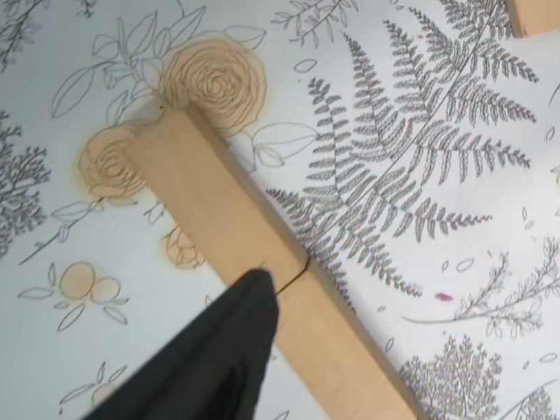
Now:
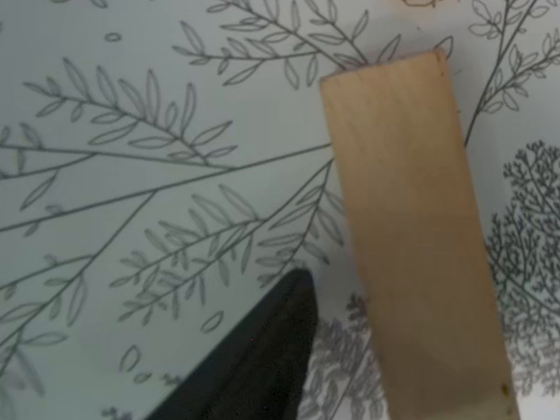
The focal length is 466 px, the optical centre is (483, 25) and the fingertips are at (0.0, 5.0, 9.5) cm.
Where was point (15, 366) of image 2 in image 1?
out of view
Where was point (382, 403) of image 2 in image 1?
[503, 28]
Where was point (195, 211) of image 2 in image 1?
out of view
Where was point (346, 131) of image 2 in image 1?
out of view
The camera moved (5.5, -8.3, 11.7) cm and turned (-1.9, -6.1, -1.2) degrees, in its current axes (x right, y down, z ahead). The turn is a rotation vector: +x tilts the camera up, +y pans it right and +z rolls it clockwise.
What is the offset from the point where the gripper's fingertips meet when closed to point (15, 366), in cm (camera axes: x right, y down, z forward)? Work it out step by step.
In image 1: out of view, so can't triangulate
Estimated depth ≈ 9.2 cm
Right of the camera ≈ -9.3 cm
Down from the camera ≈ 6.3 cm
Offset = (right, down, depth) − fingertips = (-9.3, 6.3, 9.2) − (0.0, 5.0, 9.5) = (-9.3, 1.3, -0.3) cm
If I closed now, would that point be between the fingertips? no
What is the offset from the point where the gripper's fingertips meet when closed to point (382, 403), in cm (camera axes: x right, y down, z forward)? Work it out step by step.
In image 1: (503, 28)
Lens distortion: small
Without the rotation = (503, 28) rotated by (1.9, 6.1, 1.2) degrees = (553, 13)
Disparity in y = 13 − 403 = -390 px
Pixels from centre = 13 − 25 = -12 px
Depth = (focal length × move down − pixels from centre × move ahead) ÷ disparity = (466 × (-8.3) − (-12) × 11.7) ÷ (-390) = (-3867.8 − (-140.4)) ÷ (-390) = -3727.4 ÷ (-390) = 9.6 cm
Right of the camera ≈ -2.1 cm
Down from the camera ≈ 7.3 cm
Offset = (right, down, depth) − fingertips = (-2.1, 7.3, 9.6) − (0.0, 5.0, 9.5) = (-2.1, 2.3, 0.1) cm
If I closed now, would that point be between the fingertips? no
